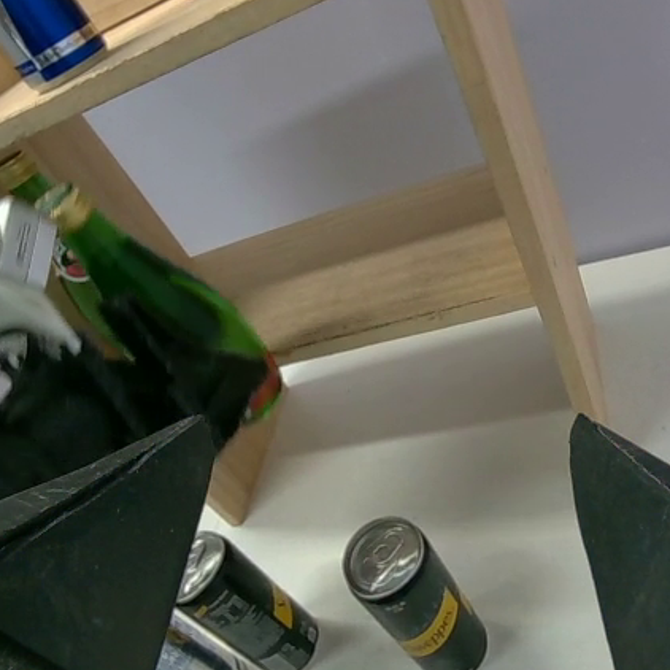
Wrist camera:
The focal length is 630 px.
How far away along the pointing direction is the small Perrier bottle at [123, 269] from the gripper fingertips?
~16.8 cm.
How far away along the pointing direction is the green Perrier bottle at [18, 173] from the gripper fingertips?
~28.1 cm.
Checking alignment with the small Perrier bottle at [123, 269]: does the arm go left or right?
Left.
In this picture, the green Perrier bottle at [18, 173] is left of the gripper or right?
Left.
